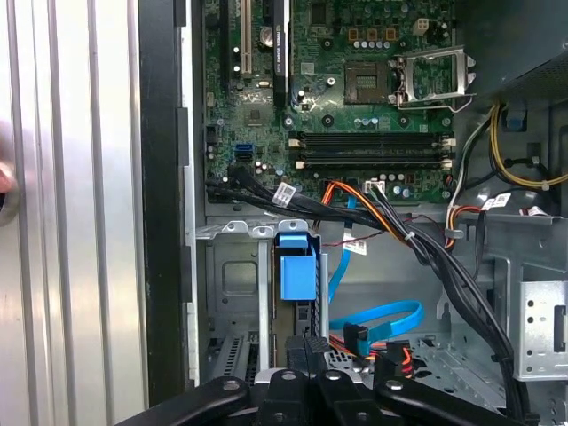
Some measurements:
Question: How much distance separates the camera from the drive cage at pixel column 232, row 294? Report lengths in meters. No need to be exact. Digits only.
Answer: 0.36

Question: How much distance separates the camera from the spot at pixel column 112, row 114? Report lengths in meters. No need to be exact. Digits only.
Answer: 0.36

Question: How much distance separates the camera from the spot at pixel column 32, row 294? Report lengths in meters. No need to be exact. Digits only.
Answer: 0.36

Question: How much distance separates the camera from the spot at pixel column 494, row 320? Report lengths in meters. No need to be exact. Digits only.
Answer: 0.25

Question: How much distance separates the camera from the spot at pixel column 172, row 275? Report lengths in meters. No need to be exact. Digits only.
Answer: 0.19

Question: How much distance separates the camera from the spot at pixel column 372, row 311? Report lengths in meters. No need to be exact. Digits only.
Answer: 0.26

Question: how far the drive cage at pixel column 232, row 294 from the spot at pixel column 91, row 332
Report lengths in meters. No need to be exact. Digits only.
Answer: 0.16

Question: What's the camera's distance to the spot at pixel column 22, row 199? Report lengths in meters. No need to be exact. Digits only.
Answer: 0.36

